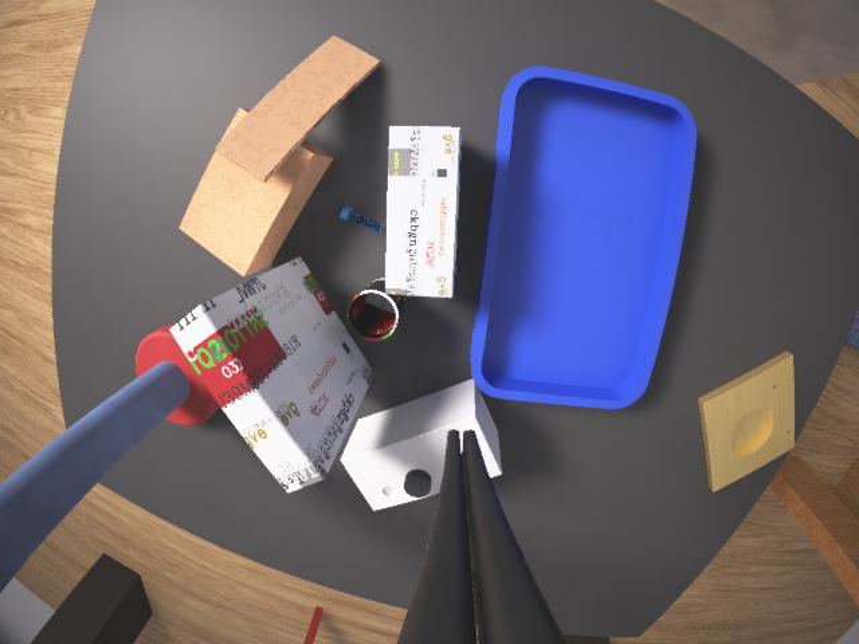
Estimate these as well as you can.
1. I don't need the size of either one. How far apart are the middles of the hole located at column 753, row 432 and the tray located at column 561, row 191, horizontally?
~24.3 centimetres
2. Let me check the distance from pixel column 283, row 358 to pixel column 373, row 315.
~9.2 centimetres
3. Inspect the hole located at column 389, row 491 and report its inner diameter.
~1.0 centimetres
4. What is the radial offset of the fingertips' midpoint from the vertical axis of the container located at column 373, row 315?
~5.7 centimetres
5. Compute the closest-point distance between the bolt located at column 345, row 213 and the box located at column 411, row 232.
~1.2 centimetres
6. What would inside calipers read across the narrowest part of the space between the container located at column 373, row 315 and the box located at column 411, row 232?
~0.6 centimetres
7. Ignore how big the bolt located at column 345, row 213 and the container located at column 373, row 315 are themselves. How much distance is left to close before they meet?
~3.2 centimetres
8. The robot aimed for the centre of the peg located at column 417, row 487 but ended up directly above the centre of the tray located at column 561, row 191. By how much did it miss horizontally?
~18.8 centimetres
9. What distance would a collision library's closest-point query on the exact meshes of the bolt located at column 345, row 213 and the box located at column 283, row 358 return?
~4.1 centimetres
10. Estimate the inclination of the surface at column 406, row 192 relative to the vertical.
~90 degrees
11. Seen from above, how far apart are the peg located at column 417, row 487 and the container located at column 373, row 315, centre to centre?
~11.6 centimetres
